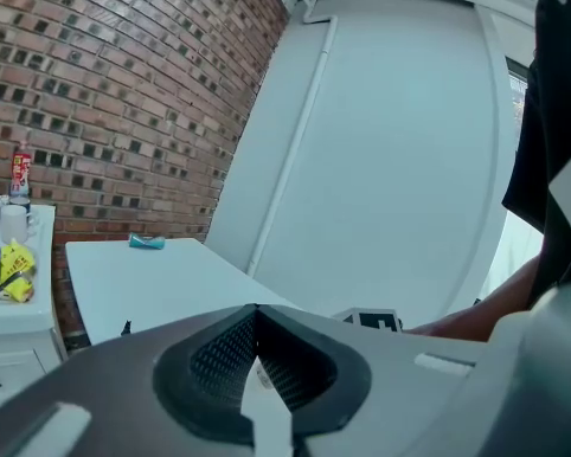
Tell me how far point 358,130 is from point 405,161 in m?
0.257

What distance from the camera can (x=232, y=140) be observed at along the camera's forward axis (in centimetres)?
98.9

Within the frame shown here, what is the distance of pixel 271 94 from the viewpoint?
37.26 inches

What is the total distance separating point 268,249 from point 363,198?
1.726ft

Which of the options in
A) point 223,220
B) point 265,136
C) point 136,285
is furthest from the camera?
point 223,220

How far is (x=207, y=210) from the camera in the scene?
1.052 metres

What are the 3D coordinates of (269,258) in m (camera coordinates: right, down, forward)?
(-0.083, 0.161, 0.941)

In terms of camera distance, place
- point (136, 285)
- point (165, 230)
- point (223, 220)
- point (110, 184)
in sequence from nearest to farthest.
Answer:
point (136, 285), point (110, 184), point (165, 230), point (223, 220)

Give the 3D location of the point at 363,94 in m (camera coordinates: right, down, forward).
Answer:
(0.411, -0.663, 0.747)

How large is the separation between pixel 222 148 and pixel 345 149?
678 mm

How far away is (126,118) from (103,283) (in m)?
0.612

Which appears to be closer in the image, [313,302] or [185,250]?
[185,250]

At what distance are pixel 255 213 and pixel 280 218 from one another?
15.9cm

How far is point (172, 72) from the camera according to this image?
515mm

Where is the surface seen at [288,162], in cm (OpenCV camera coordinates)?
(2.0, -33.6, 88.3)

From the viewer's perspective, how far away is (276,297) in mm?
691

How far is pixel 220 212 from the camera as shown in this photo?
3.555 ft

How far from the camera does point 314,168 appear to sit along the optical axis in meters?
0.850

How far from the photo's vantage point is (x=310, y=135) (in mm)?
856

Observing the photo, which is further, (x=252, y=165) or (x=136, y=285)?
(x=252, y=165)

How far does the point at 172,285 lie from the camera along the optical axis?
47.5 cm

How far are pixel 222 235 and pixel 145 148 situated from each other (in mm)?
661

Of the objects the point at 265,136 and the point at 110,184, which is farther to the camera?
the point at 265,136
